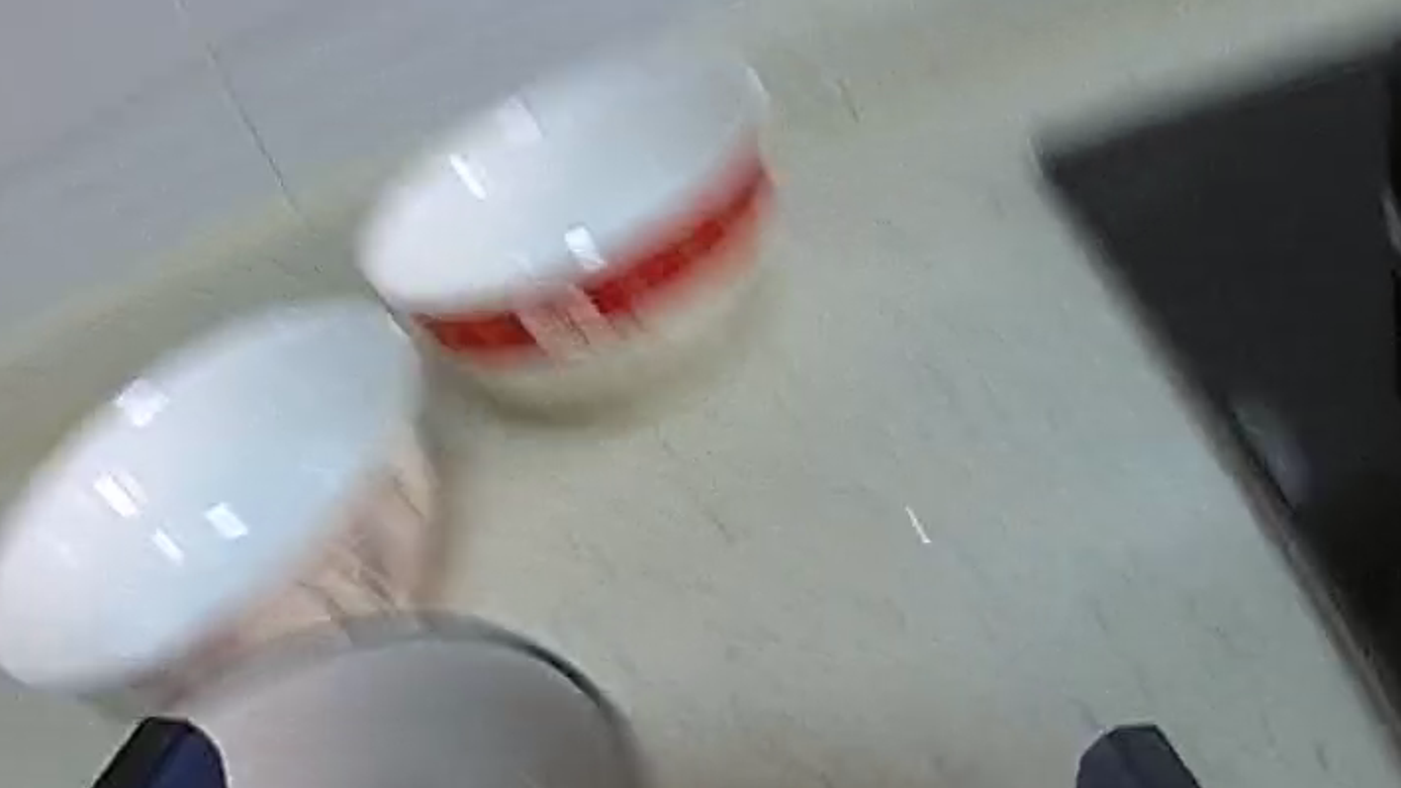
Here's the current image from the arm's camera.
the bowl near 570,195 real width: 9.0 centimetres
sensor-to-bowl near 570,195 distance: 33.6 centimetres
